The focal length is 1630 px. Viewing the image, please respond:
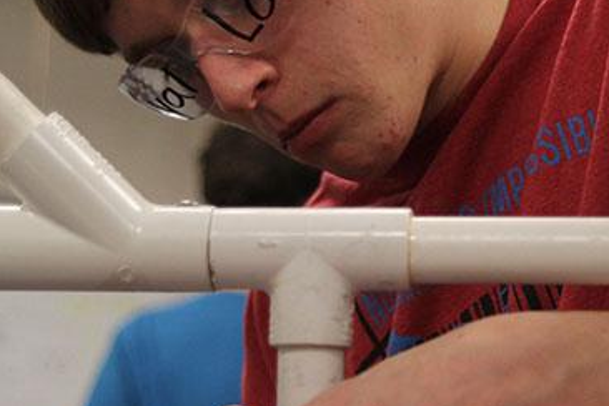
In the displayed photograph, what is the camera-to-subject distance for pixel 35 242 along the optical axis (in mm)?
864

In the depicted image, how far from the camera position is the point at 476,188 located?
122 cm

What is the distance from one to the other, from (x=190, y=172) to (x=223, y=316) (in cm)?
283

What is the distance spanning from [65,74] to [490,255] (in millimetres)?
3842

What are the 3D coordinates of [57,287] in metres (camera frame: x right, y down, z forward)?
(-0.13, 0.04, 0.89)

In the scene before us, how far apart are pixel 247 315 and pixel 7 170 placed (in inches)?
23.7

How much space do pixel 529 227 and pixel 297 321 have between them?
128 mm

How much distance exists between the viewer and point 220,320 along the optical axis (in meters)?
2.14

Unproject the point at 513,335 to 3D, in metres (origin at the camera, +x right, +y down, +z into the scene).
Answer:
(0.10, 0.06, 0.78)

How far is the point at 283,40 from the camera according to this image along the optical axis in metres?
1.20

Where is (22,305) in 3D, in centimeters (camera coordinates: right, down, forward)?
(-72, 26, 428)

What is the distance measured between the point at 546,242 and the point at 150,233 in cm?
21

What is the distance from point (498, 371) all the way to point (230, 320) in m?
1.38

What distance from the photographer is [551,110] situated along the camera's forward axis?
3.79ft

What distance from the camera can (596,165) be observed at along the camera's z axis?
1080 millimetres

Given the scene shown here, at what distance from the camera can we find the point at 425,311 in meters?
1.19

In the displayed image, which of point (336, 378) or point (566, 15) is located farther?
point (566, 15)

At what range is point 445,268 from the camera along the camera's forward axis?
2.60ft

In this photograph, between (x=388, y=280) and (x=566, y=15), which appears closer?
(x=388, y=280)

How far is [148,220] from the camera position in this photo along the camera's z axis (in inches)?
33.6
